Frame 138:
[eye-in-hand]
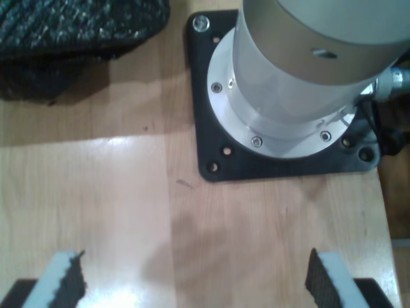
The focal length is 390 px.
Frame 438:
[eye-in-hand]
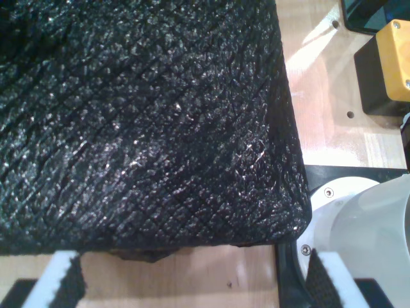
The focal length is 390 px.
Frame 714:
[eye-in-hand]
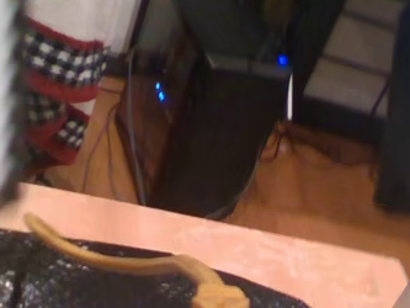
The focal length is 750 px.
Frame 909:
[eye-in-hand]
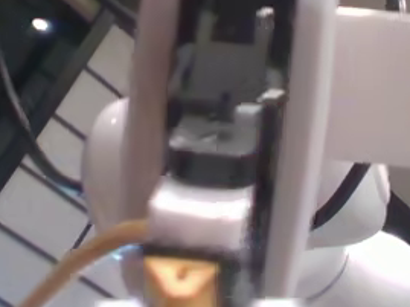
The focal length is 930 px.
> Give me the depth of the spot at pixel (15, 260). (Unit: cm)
253.8 cm
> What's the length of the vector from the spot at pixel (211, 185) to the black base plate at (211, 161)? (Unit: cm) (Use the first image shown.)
1.9 cm
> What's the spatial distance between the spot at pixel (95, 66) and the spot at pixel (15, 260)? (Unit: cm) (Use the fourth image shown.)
74.2 cm
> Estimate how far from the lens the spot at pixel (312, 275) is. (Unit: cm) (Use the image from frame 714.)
75.6 cm
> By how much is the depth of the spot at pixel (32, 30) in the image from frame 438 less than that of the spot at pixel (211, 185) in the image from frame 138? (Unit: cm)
8.4 cm
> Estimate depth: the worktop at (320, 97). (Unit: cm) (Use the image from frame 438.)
38.0 cm
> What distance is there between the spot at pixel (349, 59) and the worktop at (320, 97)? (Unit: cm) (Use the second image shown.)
5.8 cm
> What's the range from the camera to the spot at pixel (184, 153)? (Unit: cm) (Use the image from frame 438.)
22.2 cm
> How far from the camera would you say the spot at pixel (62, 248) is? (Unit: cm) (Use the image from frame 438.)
19.8 cm
